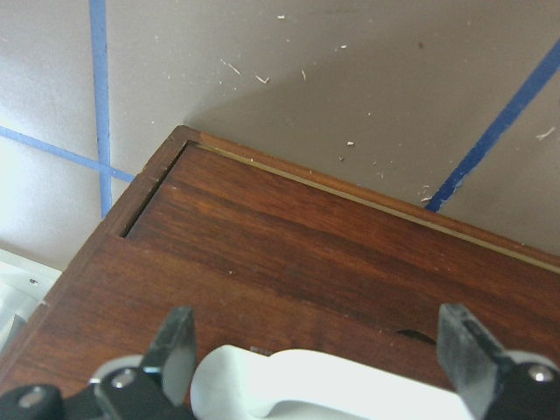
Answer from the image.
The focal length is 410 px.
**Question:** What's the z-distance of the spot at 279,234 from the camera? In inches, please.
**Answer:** The depth is 9.3 inches.

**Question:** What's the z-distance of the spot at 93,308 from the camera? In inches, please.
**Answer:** The depth is 6.8 inches.

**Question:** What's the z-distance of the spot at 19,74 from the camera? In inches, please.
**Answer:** The depth is 11.1 inches.

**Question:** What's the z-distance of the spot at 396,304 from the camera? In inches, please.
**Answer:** The depth is 8.9 inches.

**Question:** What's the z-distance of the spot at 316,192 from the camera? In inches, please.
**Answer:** The depth is 10.5 inches.

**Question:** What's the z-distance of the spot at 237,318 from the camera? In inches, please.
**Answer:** The depth is 7.2 inches.

